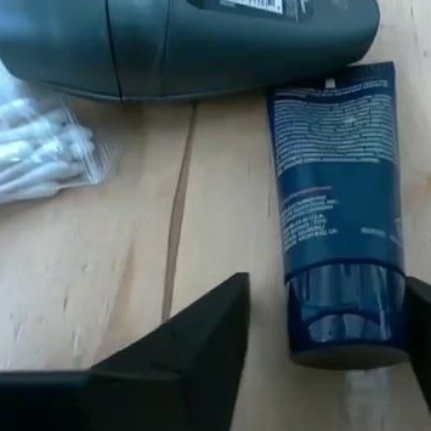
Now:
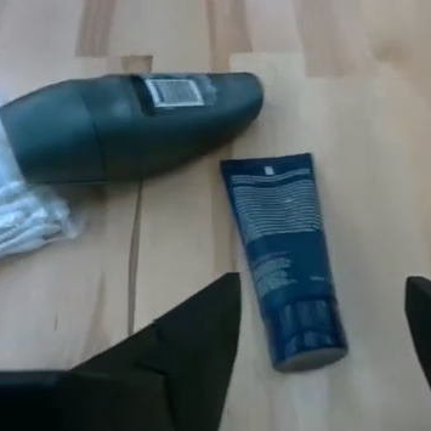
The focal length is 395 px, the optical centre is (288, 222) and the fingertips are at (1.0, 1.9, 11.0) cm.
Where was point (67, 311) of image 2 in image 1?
[83, 285]
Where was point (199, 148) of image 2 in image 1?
[273, 77]
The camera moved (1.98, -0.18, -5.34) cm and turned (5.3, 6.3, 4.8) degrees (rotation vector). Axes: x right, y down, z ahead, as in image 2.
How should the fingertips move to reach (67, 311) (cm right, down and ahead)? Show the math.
Match in image 1: (83, 285)
Lens distortion: small
Without the rotation = (83, 285) rotated by (-5.3, -6.3, -4.8) degrees = (27, 349)
Disparity in x = 27 - 67 = -40 px
Pixels from centre = 27 - 288 = -261 px
Depth = (focal length · move right - pixels from centre · move ahead) / disparity = (395 · 1.98 - (-261) · (-5.34)) / (-40) = (782.1 - 1393.74) / (-40) = -611.64 / (-40) = 15.3 cm
Right of the camera = (x - centre x) · depth / focal length = (67 - 288) · 15.3 / 395 = -8.6 cm
Down from the camera = (y - centre y) · depth / focal length = (311 - 222) · 15.3 / 395 = 3.4 cm
Offset = (right, down, depth) - fingertips = (-8.6, 3.4, 15.3) - (1.0, 1.9, 11.0) = (-9.6, 1.5, 4.3) cm
If I closed now, would that point be between the fingertips? no
